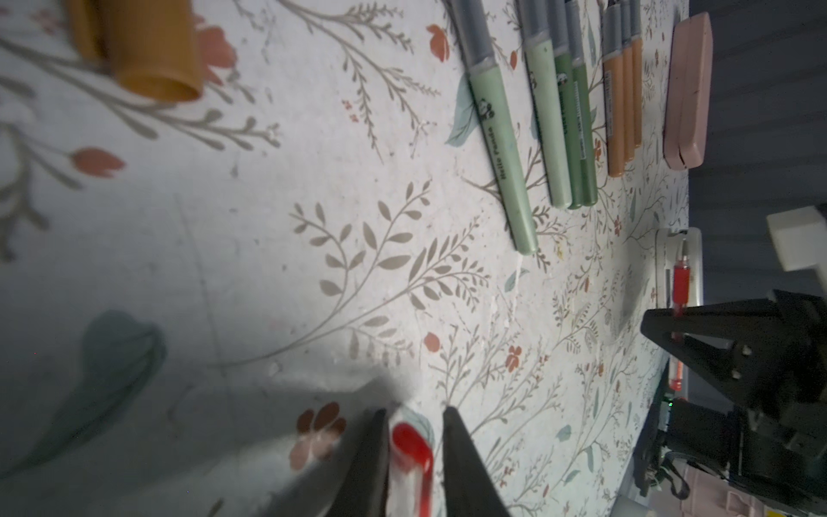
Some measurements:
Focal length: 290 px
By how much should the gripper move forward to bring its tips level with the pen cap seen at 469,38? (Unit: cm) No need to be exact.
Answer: 7
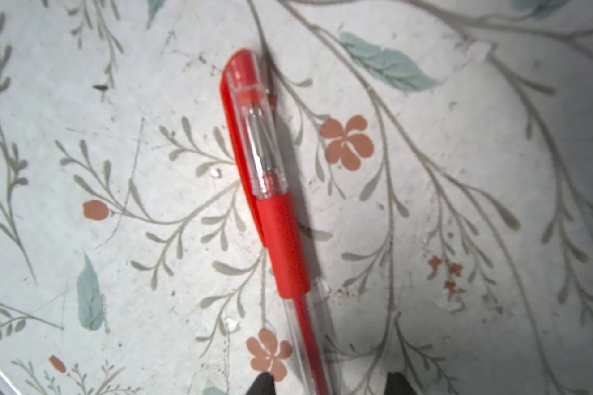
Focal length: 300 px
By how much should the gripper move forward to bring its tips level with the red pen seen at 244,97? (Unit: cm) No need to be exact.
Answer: 2
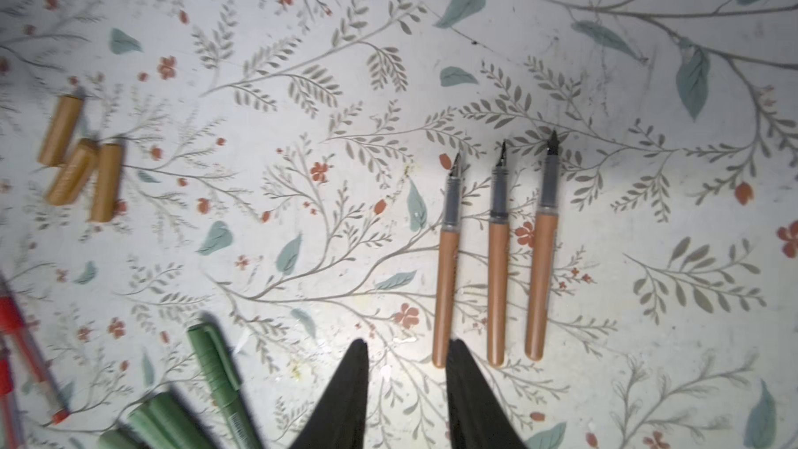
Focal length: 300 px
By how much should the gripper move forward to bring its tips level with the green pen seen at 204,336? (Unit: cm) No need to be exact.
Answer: 8
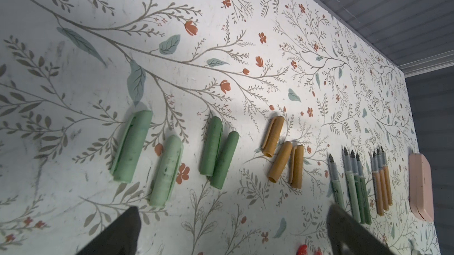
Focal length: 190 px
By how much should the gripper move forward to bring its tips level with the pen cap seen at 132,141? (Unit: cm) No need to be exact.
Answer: 6
